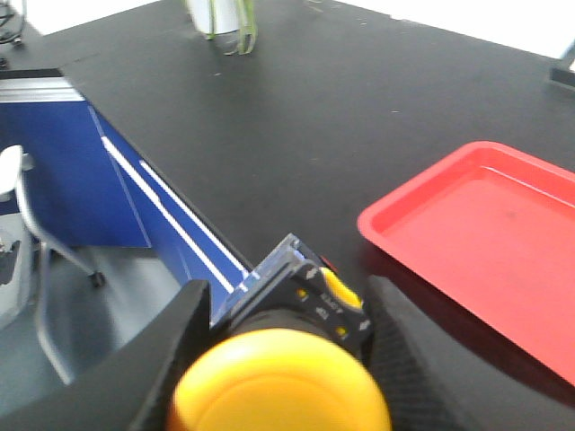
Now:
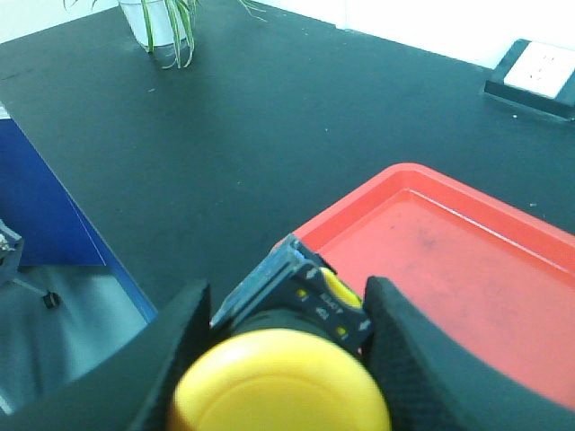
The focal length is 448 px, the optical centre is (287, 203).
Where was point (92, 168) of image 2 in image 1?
[171, 143]
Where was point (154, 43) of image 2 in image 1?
[216, 31]
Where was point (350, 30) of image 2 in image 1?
[407, 21]
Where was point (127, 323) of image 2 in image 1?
hidden
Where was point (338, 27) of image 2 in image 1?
[394, 17]
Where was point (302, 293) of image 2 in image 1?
moved
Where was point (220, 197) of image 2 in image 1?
[298, 171]
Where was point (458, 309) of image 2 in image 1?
[547, 274]
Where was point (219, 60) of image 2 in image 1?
[279, 47]
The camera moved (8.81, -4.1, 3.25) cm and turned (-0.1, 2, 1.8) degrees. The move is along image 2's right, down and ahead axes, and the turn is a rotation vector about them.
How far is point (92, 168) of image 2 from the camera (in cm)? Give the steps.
In image 1: (171, 143)
Lens distortion: small
Without the rotation = (171, 143) rotated by (0.1, -2, -1.8) degrees = (152, 146)
Shift in x = 152 − 92 = 60 px
Pixels from centre = 152 − 287 = -135 px
Depth = (focal length × move right − pixels from centre × move ahead) / shift = (448 × 8.81 − (-135) × 3.25) / 60 = (3946.88 − (-438.75)) / 60 = 4385.63 / 60 = 73.1 cm
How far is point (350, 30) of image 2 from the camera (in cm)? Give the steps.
In image 1: (407, 21)
Lens distortion: small
Without the rotation = (407, 21) rotated by (0.1, -2, -1.8) degrees = (385, 18)
Shift in x = 385 − 350 = 35 px
Pixels from centre = 385 − 287 = 98 px
Depth = (focal length × move right − pixels from centre × move ahead) / shift = (448 × 8.81 − 98 × 3.25) / 35 = (3946.88 − 318.5) / 35 = 3628.38 / 35 = 103.7 cm
